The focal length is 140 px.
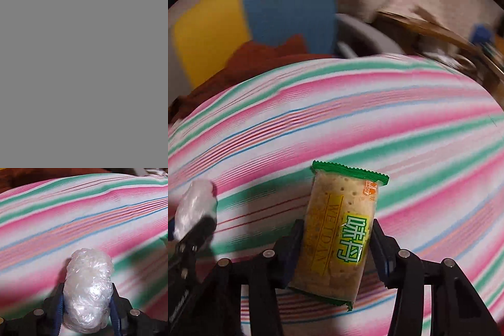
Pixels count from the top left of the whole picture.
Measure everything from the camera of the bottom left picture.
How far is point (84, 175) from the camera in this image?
9.63 inches

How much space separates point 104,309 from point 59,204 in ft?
0.54

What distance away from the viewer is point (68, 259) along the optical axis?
148 millimetres

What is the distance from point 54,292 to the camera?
0.413ft

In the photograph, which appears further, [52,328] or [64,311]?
[64,311]

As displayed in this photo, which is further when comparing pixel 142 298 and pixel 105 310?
pixel 142 298

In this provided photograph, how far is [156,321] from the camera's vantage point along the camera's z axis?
70 millimetres

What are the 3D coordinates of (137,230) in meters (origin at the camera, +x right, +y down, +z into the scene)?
(0.078, -0.031, 0.184)

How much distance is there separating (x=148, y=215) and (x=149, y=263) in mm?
99

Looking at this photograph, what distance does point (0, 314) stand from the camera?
0.10 metres

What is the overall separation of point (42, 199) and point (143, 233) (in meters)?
0.16

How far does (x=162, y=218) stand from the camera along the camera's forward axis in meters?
0.21

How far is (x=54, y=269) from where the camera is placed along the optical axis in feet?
0.46

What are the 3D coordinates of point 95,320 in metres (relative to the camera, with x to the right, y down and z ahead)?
(0.008, 0.046, 0.083)

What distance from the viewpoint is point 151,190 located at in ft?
0.85

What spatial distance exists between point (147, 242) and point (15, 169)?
463 millimetres

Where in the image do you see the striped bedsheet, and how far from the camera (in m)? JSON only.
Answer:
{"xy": [45, 220], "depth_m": 0.177}

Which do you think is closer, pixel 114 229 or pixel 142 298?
pixel 142 298
